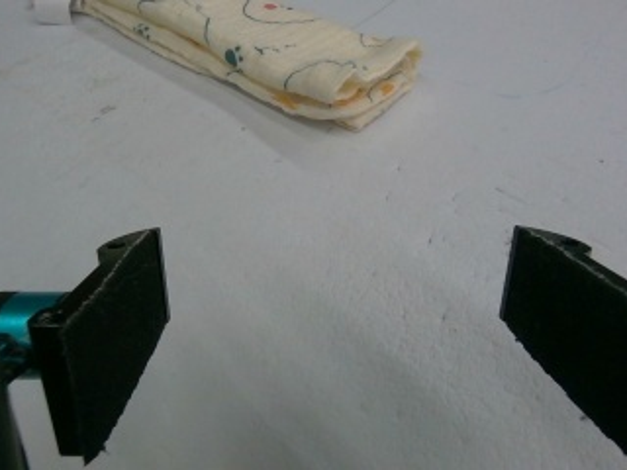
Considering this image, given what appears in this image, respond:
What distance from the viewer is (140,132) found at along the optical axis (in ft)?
0.718

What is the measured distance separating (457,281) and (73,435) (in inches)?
5.14

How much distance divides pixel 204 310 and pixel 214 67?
0.493ft

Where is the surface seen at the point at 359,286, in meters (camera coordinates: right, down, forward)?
(0.017, 0.019, 0.157)

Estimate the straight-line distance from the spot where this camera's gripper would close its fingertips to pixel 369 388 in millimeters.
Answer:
49

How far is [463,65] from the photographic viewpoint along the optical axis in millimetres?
249

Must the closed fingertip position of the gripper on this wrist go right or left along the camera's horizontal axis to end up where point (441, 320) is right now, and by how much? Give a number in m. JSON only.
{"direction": "right", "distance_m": 0.041}

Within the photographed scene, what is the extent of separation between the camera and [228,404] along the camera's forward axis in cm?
13.2

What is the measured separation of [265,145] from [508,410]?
5.87 inches

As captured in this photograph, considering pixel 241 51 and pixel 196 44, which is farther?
pixel 196 44

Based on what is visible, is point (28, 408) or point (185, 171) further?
point (185, 171)

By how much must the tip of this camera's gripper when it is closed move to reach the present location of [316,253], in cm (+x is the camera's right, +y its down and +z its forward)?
(-0.1, 0.1, 5.5)

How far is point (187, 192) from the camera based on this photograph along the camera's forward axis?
19.0 centimetres

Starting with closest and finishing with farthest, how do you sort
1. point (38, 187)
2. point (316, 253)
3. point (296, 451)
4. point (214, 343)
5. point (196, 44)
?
point (296, 451), point (214, 343), point (316, 253), point (38, 187), point (196, 44)

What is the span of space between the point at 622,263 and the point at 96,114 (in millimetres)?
256

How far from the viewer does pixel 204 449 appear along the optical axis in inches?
4.86

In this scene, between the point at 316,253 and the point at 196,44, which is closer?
the point at 316,253

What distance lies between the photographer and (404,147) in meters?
0.206

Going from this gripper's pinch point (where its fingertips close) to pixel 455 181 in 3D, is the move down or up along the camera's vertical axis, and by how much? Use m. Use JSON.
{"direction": "up", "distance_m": 0.030}

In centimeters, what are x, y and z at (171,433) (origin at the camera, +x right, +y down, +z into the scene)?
(-4.3, 6.0, 12.6)

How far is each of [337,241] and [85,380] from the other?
0.381 feet

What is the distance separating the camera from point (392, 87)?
220mm

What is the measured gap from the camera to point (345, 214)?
180mm

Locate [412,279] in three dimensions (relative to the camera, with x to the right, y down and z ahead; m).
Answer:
(0.036, 0.016, 0.159)

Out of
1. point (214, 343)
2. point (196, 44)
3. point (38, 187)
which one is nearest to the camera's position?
point (214, 343)

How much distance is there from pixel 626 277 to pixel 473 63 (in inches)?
5.87

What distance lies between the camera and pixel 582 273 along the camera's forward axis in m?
0.080
